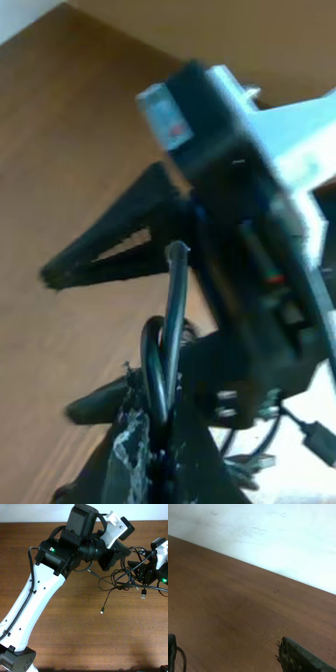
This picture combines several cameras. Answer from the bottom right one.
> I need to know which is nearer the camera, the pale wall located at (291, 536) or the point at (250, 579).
pale wall located at (291, 536)
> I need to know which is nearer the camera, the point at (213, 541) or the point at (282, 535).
point at (282, 535)
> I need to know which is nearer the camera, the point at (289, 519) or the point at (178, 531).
point at (289, 519)
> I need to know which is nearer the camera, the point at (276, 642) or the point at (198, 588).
point at (276, 642)
